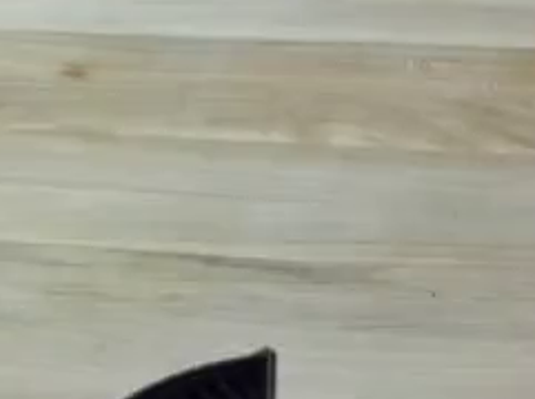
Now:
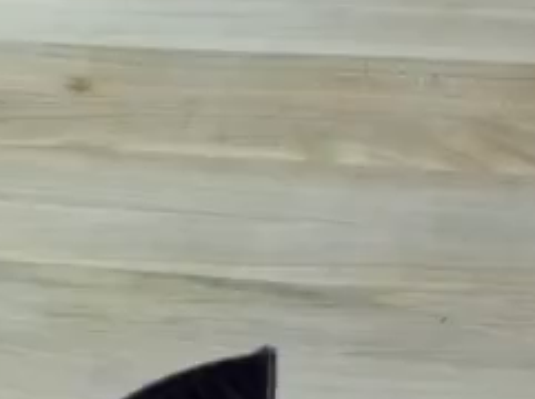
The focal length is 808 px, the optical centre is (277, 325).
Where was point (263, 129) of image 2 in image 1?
[256, 113]
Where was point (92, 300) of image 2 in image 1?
[90, 279]
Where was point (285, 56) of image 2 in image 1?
[277, 42]
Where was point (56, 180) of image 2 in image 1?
[54, 164]
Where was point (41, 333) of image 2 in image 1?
[40, 312]
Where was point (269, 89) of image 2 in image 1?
[262, 74]
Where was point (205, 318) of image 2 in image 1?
[201, 295]
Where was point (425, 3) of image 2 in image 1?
out of view
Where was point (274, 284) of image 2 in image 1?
[268, 262]
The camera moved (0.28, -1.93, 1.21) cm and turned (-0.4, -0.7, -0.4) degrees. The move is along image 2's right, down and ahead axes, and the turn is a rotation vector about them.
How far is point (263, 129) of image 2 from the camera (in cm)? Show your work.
Match in image 1: (256, 113)
Lens distortion: small
Without the rotation = (256, 113) rotated by (0.4, 0.7, 0.4) degrees = (267, 107)
Shift in y = 107 - 129 = -22 px
Pixels from centre = 107 - 325 = -218 px
Depth = (focal length * move down - pixels from centre * move ahead) / shift = (808 * (-1.93) - (-218) * 1.21) / (-22) = (-1559.44 - (-263.78)) / (-22) = -1295.66 / (-22) = 58.9 cm
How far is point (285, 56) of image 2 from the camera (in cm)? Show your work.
Match in image 1: (277, 42)
Lens distortion: small
Without the rotation = (277, 42) rotated by (0.4, 0.7, 0.4) degrees = (289, 36)
Shift in y = 36 - 56 = -20 px
Pixels from centre = 36 - 325 = -289 px
Depth = (focal length * move down - pixels from centre * move ahead) / shift = (808 * (-1.93) - (-289) * 1.21) / (-20) = (-1559.44 - (-349.69)) / (-20) = -1209.75 / (-20) = 60.5 cm
